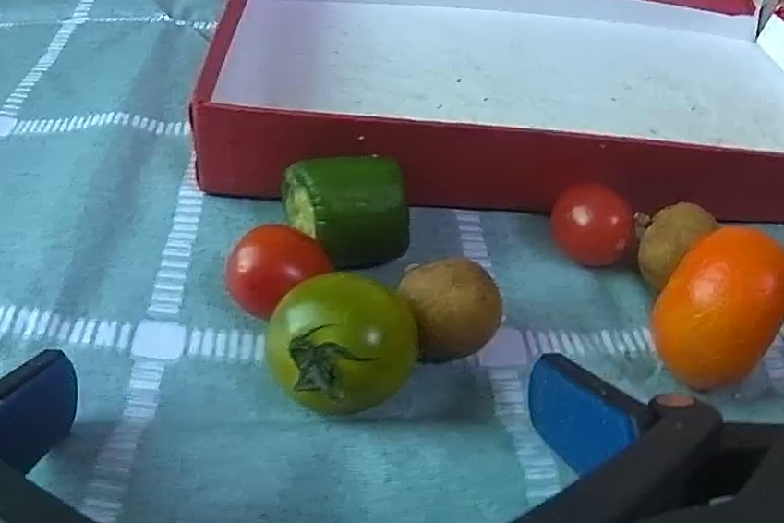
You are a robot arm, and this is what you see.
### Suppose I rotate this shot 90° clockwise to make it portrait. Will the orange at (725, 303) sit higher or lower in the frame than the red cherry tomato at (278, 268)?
lower

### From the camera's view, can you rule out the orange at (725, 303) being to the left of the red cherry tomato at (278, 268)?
yes

